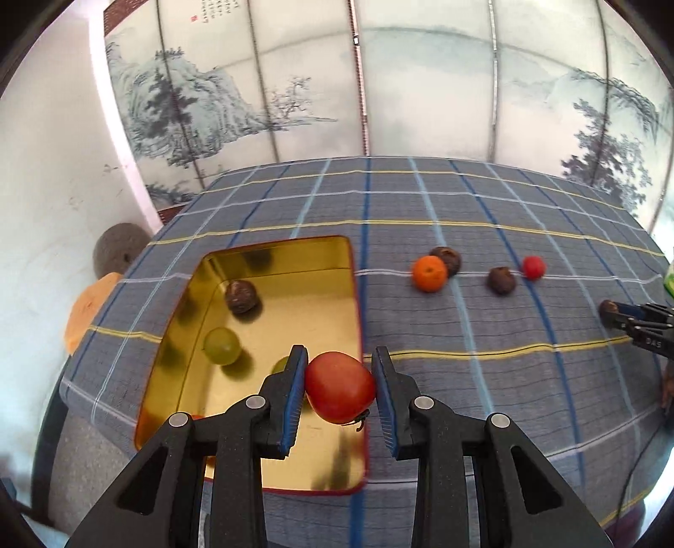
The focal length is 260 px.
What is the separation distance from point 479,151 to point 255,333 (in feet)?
3.28

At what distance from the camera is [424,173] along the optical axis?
50.1 cm

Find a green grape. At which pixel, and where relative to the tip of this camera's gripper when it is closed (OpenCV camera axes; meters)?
(222,347), offset (-0.102, 0.020, 0.079)

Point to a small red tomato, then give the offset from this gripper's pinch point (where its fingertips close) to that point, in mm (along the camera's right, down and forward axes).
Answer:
(534, 267), offset (235, -57, 114)

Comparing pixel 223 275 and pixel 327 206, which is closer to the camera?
pixel 223 275

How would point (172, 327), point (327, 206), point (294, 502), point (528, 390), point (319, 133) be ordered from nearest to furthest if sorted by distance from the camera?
point (294, 502) < point (528, 390) < point (172, 327) < point (327, 206) < point (319, 133)

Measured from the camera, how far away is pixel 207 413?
19.2 cm

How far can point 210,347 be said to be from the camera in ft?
0.68

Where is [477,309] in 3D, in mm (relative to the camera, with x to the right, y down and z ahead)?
(144, 25, 241)

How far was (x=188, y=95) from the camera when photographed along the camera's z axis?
868mm

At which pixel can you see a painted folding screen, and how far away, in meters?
[379,106], 0.746 meters

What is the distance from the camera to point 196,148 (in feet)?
3.58

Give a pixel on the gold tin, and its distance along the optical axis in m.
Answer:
(295, 312), 0.268 m

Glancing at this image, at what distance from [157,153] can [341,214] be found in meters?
1.43

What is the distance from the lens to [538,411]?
0.15 m

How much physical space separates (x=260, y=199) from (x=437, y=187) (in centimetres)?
34.9

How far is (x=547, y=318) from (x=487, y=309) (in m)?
0.08

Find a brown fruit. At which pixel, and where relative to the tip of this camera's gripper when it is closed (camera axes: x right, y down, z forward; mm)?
(241,296), offset (-102, -23, 132)

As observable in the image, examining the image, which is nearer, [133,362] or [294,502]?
[294,502]

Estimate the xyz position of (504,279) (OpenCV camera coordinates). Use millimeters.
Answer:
(180, -6, 240)

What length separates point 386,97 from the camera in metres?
0.72

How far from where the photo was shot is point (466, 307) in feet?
0.80
